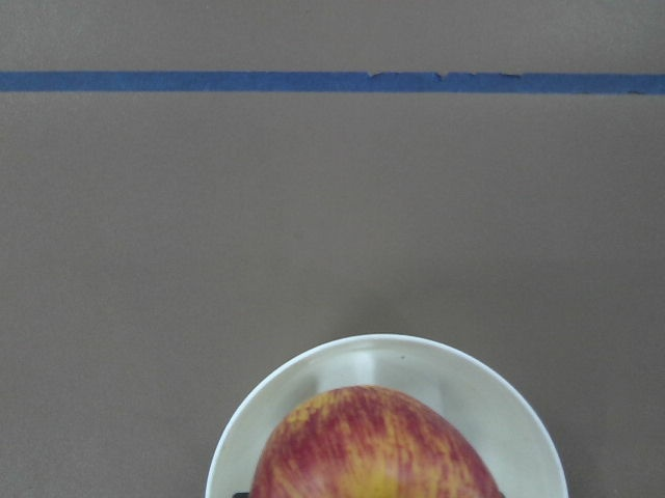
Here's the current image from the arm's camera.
Q: What's the length of the vector from the spot at pixel (x=490, y=257) to the spot at pixel (x=62, y=87) (inches)?
A: 8.4 inches
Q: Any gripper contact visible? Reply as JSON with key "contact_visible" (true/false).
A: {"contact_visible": false}
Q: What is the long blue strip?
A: It looks like a strip of blue tape stuck across the surface.
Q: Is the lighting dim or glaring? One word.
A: Dim
Q: Report the point-to-point distance between the spot at pixel (x=280, y=26) and the spot at pixel (x=363, y=60). Use inches.
A: 1.7 inches
Q: Report the point-to-point distance between the apple at (x=374, y=445) and the spot at pixel (x=504, y=166). Use inches.
A: 5.4 inches
